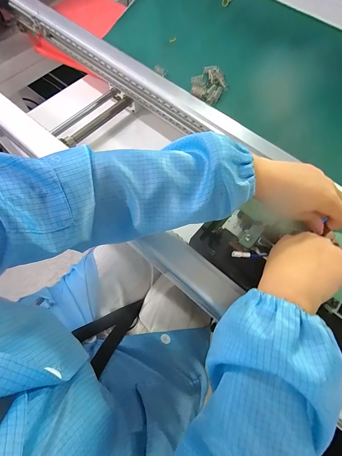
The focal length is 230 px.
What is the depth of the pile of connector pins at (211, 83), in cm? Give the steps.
Endpoints: (210, 66), (210, 105)
Actual size: about 7.9 cm
Size in the image = 105 - 66 = 39 px
Depth = focal length * actual size / size in the image = 230 * 7.9 / 39 = 46.6 cm
